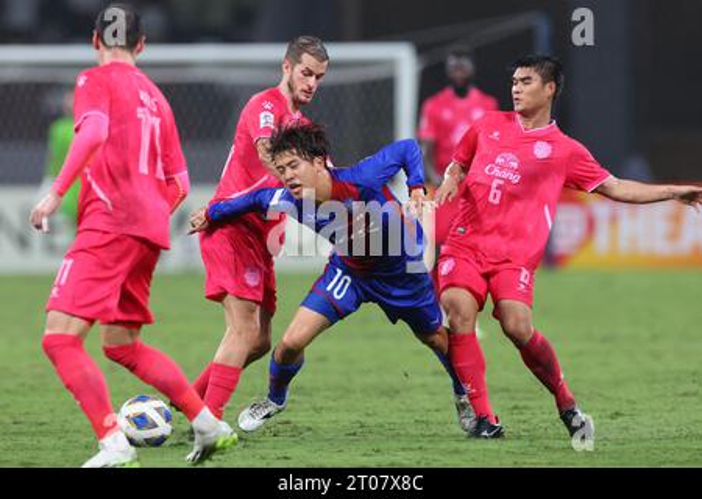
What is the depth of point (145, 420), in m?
15.539
